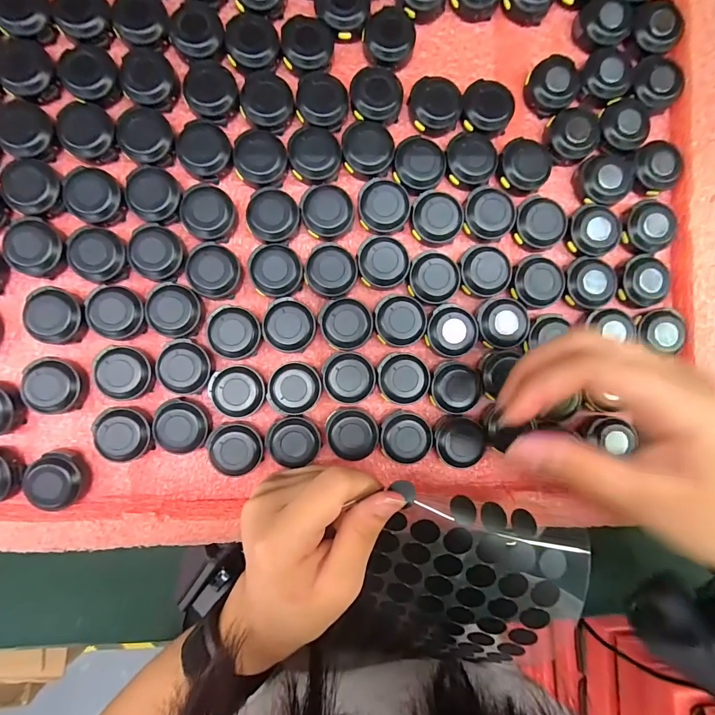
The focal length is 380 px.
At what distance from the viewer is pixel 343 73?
0.730ft

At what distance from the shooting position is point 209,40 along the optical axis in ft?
0.676

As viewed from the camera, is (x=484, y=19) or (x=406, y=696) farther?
(x=484, y=19)

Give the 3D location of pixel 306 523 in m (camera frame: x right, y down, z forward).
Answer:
(-0.021, 0.069, 0.156)

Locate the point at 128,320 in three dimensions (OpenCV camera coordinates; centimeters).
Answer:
(-12.4, -2.0, 20.4)

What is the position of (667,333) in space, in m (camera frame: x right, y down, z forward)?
(0.179, -0.014, 0.217)

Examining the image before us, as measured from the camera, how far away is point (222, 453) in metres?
0.205

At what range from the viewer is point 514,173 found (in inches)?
8.54

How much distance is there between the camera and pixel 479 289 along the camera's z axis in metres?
0.219

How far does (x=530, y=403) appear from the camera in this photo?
0.489 ft

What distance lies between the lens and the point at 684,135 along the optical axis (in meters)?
0.221

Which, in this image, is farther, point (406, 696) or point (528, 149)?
point (528, 149)

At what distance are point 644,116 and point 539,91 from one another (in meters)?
0.064

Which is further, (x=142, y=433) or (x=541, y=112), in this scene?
(x=541, y=112)

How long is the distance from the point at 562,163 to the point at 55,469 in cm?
33.3

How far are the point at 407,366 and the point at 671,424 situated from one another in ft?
0.383

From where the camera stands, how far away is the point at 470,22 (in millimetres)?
224

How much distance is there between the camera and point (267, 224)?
0.675 ft

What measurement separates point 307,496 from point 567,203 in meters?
0.221

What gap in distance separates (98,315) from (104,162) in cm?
8.8

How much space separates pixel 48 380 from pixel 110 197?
0.103 meters
